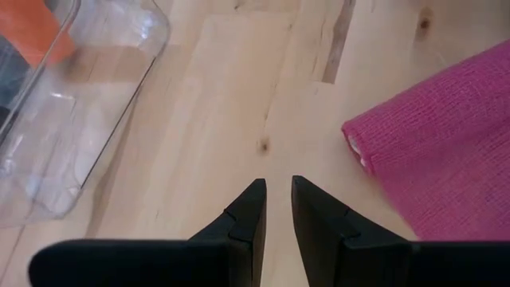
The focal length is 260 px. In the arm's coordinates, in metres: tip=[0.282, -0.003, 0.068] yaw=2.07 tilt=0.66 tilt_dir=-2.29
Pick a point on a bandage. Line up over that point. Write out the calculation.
Bandage: at (446, 151)
Spot straight below the gripper: (300, 201)
Error right in the image ≈ 0.089 m
Error up in the image ≈ 0.025 m
Image right, in the arm's axes = (cos(yaw), sin(yaw)) = (cos(2.07), sin(2.07)) = (-0.479, 0.878)
Image up, in the arm's axes = (-sin(yaw), cos(yaw)) = (-0.878, -0.479)
Move = error right * image right + error up * image up = 0.089 * (-0.479, 0.878) + 0.025 * (-0.878, -0.479) = (-0.065, 0.066) m
New position = tip + move = (0.282, -0.003) + (-0.065, 0.066) = (0.217, 0.063) m
Distance to move = sqrt((-0.065)^2 + 0.066^2) = 0.093 m
Lined up to begin with (within 0.02 m)? 0.093 >= 0.02, so no
